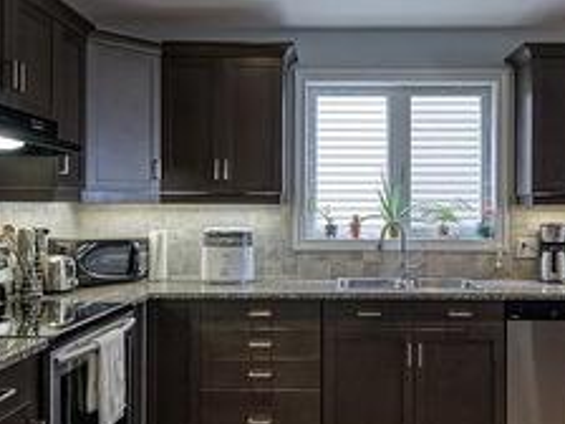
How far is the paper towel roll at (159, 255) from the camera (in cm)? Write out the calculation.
Opposite edges: (158, 229), (159, 281)
Real span ~ 33.1 cm
Span in the image = sqrt((159 - 158)**2 + (281 - 229)**2) = 52 px
Focal length ~ 700 px
Distance from the camera = focal length * real span / span in the image = 700 * 33.1 / 52 = 445.6 cm
